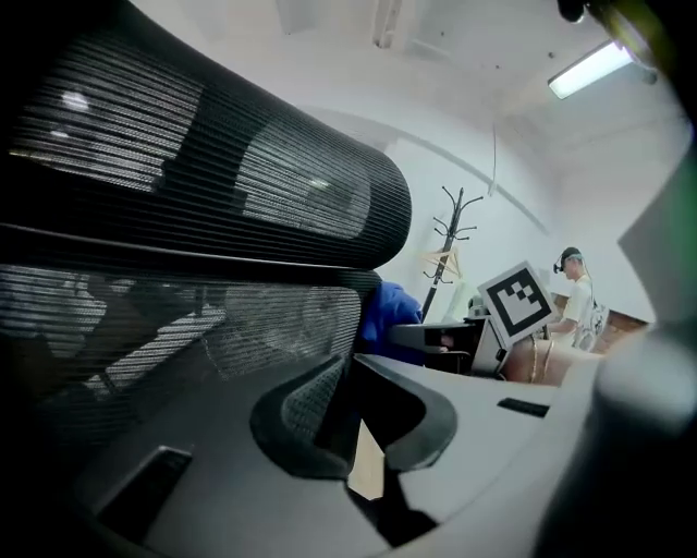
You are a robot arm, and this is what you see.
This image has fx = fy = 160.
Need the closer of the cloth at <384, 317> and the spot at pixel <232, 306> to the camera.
spot at pixel <232, 306>
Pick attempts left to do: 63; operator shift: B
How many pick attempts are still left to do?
63 pick attempts
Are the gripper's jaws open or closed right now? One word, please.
Open
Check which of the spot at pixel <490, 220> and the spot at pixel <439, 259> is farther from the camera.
spot at pixel <490, 220>
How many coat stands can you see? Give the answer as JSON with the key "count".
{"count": 1}
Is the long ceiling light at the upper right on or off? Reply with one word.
On
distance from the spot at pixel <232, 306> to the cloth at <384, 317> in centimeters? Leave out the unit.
17.7
